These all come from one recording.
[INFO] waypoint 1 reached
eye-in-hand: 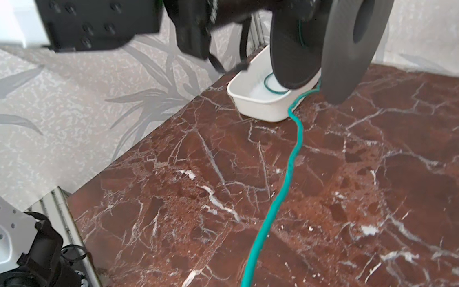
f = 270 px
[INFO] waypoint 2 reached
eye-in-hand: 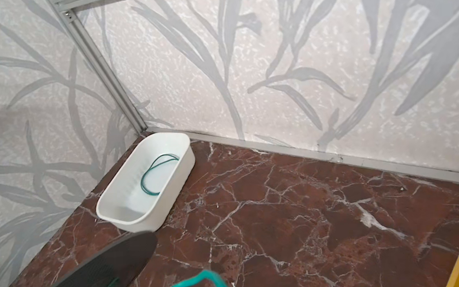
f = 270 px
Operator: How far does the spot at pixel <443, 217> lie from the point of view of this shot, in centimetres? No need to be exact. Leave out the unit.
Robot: 43
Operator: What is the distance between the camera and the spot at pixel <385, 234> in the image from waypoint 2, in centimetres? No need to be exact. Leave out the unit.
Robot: 44
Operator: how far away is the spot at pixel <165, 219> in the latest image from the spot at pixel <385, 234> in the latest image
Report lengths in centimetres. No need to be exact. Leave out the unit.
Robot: 42
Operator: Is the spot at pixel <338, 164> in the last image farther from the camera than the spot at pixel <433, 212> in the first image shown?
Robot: Yes
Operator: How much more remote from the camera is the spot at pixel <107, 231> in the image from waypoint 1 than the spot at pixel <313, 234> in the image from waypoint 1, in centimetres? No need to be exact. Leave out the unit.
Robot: 12
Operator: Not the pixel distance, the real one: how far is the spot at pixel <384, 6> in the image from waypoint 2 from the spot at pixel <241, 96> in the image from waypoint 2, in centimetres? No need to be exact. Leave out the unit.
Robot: 32
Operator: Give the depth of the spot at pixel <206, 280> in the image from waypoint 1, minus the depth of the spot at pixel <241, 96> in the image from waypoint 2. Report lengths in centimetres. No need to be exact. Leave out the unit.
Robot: -22
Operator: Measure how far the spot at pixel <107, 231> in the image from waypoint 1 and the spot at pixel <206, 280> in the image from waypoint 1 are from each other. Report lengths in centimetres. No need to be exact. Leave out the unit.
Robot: 24
